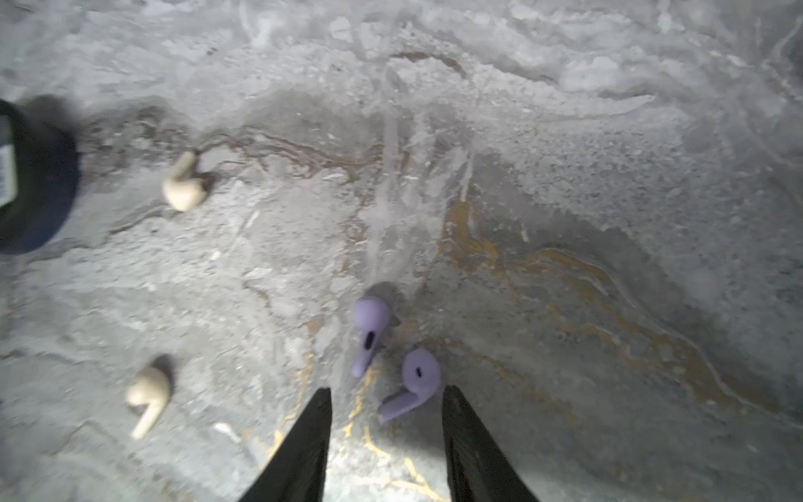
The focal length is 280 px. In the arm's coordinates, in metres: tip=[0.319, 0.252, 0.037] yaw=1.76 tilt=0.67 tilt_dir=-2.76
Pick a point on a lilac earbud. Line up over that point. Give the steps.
Lilac earbud: pixel (419, 367)
Where the gripper would land: (400, 383)
Gap right in the picture ≈ 0.009 m
Gap up in the picture ≈ 0.008 m
Picture right, in the arm's axes = (cos(yaw), sin(yaw)) = (cos(1.76), sin(1.76)) = (-0.188, 0.982)
Picture up, in the arm's axes = (-sin(yaw), cos(yaw)) = (-0.982, -0.188)
Move = gap right × picture right + gap up × picture up = 0.009 × (-0.188, 0.982) + 0.008 × (-0.982, -0.188) = (-0.010, 0.007) m
Goal = tip + move = (0.319, 0.252) + (-0.010, 0.007) = (0.309, 0.259) m
Length of the move = √((-0.010)² + 0.007²) = 0.012 m
Lined up to begin with (within 0.02 m)? 0.012 < 0.02, so yes
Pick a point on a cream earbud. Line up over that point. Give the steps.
Cream earbud: pixel (149, 393)
Where the gripper would land: (400, 383)
Gap right in the picture ≈ -0.120 m
Gap up in the picture ≈ -0.008 m
Picture right, in the arm's axes = (cos(yaw), sin(yaw)) = (cos(1.76), sin(1.76)) = (-0.188, 0.982)
Picture up, in the arm's axes = (-sin(yaw), cos(yaw)) = (-0.982, -0.188)
Move = gap right × picture right + gap up × picture up = -0.120 × (-0.188, 0.982) + (-0.008) × (-0.982, -0.188) = (0.030, -0.116) m
Goal = tip + move = (0.319, 0.252) + (0.030, -0.116) = (0.349, 0.136) m
Length of the move = √(0.030² + (-0.116)²) = 0.120 m
Lined up to begin with (within 0.02 m)? 0.120 ≥ 0.02, so no
